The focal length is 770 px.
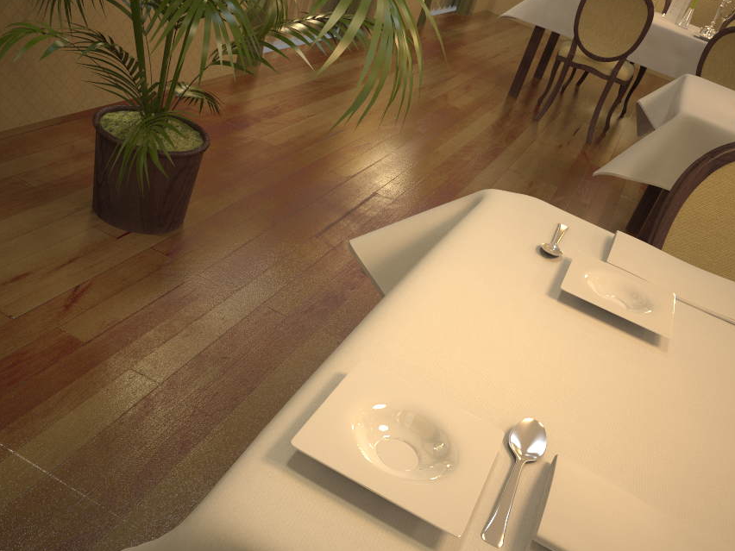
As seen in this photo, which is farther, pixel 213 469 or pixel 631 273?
pixel 213 469

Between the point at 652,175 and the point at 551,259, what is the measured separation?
64.5 inches

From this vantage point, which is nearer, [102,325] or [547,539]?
[547,539]

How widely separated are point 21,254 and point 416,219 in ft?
4.09

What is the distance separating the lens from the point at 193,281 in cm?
222

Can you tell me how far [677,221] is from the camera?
1618 mm

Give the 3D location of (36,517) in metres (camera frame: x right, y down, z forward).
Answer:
(-0.61, 0.45, 1.41)

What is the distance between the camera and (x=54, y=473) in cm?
150

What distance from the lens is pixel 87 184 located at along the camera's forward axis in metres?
2.53

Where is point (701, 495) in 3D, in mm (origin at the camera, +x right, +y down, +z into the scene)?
(344, 226, 791)

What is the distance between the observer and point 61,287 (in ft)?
6.61

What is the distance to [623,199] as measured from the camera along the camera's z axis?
4.11 m

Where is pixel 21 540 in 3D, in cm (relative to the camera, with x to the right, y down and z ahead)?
(-62, 47, 136)

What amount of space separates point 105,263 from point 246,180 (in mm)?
864

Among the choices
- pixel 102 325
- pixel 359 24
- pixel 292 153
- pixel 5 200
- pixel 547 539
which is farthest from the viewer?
pixel 292 153

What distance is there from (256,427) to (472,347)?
998 millimetres

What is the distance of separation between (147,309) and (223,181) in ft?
3.03

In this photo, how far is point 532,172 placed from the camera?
4.06 meters

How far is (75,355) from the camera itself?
1807 millimetres

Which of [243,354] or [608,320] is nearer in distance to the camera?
[608,320]

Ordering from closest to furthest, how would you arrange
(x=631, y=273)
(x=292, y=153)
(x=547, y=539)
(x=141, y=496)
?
1. (x=547, y=539)
2. (x=631, y=273)
3. (x=141, y=496)
4. (x=292, y=153)

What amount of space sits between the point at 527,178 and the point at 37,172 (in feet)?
7.88

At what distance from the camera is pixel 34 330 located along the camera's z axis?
72.4 inches
